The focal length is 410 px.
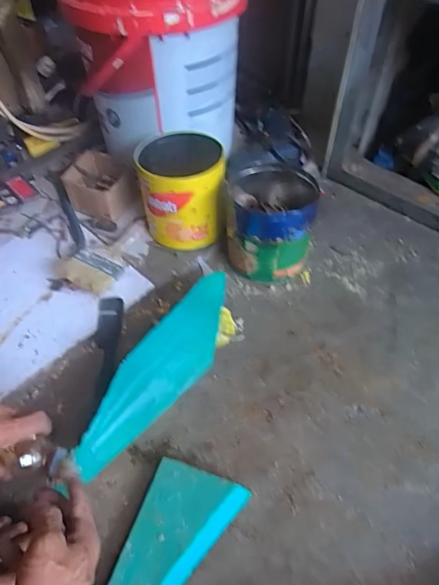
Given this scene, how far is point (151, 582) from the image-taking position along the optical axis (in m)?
0.442

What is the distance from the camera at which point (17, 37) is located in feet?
3.390

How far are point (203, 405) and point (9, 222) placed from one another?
533mm

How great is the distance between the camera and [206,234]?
29.39 inches

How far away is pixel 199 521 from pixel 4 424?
9.52 inches

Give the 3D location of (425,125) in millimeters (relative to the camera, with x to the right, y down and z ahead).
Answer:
(400, -324, 801)

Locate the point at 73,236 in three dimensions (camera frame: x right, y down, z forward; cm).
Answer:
(-27.8, -10.8, 78.6)

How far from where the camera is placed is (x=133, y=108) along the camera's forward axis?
2.351 feet

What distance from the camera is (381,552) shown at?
471mm

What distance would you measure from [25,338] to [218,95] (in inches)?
20.80

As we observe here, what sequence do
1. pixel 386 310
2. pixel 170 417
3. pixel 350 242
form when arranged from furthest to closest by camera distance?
1. pixel 350 242
2. pixel 386 310
3. pixel 170 417

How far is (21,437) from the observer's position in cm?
44.5

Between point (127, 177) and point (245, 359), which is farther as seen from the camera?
point (127, 177)

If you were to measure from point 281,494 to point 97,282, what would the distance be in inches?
16.41

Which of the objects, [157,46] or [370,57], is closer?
[157,46]

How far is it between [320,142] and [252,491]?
2.575 ft

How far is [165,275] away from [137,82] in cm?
32.2

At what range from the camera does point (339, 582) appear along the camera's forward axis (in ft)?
1.491

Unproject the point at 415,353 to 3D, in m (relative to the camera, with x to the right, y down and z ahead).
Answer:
(0.304, 0.095, 0.645)

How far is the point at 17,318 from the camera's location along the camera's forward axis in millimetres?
673

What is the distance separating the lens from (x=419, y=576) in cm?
45.5

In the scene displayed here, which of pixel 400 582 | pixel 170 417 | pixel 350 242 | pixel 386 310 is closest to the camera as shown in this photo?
pixel 400 582

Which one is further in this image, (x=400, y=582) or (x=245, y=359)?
(x=245, y=359)
